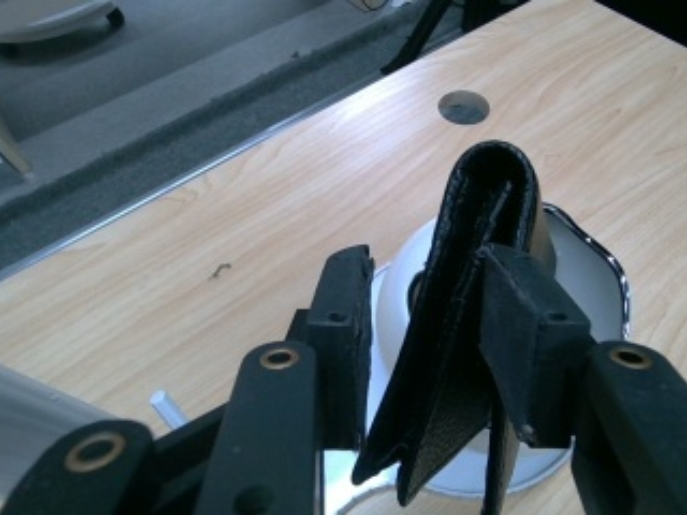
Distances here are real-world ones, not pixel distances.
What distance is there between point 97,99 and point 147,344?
4.513ft

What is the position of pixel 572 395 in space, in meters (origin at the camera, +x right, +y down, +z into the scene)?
(0.037, 0.022, 0.072)

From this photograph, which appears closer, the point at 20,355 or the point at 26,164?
the point at 20,355

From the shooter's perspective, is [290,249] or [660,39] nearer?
[290,249]

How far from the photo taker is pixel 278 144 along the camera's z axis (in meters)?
0.434

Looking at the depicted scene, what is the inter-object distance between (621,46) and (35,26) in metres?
1.658

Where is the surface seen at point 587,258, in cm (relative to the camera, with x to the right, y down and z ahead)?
(13.3, 0.1, 24.5)

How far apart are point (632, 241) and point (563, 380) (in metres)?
0.336

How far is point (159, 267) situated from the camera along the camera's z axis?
0.371 metres

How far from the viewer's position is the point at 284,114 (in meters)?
1.369

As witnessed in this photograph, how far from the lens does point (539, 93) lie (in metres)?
0.445

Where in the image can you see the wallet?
(466, 322)

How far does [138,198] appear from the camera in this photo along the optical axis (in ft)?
4.047

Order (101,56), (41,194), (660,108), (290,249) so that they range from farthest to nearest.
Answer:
(101,56), (41,194), (660,108), (290,249)

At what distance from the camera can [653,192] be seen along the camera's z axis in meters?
0.369

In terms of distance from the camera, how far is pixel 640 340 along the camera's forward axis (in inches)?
11.97

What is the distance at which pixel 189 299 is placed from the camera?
353 millimetres

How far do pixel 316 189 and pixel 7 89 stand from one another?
1.565 meters
